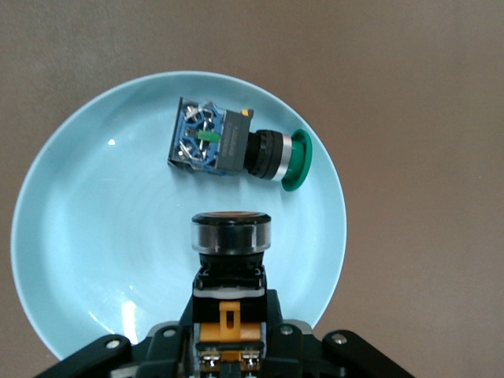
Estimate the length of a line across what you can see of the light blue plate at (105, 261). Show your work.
Physical size ≈ 17.8 cm
Edges: (13, 228), (340, 186)
Size in the image = sqrt((340 - 13)^2 + (228 - 186)^2) = 330 px
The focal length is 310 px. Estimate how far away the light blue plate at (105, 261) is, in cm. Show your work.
Distance = focal length * physical size / size in the image = 310 * 17.8 / 330 = 16.7 cm
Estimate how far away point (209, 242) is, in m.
0.12
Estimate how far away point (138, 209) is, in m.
0.17
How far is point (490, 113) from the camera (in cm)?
27.0
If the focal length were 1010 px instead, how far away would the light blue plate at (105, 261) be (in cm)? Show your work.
Distance = focal length * physical size / size in the image = 1010 * 17.8 / 330 = 54.5 cm
